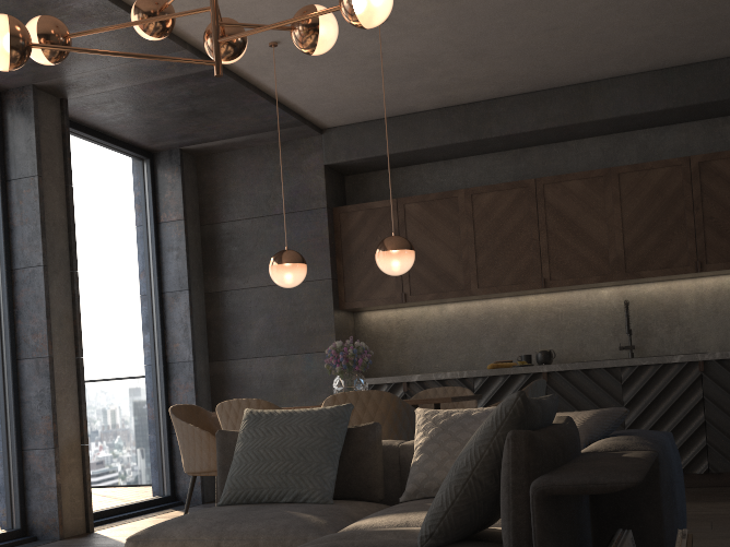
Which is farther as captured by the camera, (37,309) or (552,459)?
(37,309)

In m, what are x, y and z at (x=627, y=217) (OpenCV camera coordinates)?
(1.98, -0.41, 7.45)

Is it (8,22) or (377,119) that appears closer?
(8,22)

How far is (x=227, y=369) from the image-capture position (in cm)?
827

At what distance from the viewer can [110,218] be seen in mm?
7659

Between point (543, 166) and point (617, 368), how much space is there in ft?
6.07

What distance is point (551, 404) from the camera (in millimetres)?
2848

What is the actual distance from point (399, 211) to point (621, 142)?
1.82 metres

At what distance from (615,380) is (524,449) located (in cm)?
500

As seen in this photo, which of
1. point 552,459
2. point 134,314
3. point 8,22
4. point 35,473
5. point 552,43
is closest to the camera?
point 552,459

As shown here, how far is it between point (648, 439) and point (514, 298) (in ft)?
15.7

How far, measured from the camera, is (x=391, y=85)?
23.7ft

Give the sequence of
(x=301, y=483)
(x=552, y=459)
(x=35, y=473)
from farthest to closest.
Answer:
(x=35, y=473), (x=301, y=483), (x=552, y=459)

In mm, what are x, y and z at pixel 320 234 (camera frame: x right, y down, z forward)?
(-370, -322, 8110)

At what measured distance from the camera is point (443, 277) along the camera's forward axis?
7870 mm

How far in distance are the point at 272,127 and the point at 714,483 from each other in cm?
430

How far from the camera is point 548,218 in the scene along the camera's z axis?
301 inches

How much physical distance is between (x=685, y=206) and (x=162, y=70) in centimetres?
388

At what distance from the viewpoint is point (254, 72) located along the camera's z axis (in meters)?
6.73

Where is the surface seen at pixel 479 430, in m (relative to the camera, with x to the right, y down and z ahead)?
(0.30, 0.42, 2.55)

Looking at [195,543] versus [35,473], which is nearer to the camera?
[195,543]

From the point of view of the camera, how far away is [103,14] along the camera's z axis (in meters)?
5.48

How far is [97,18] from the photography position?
5.51 m
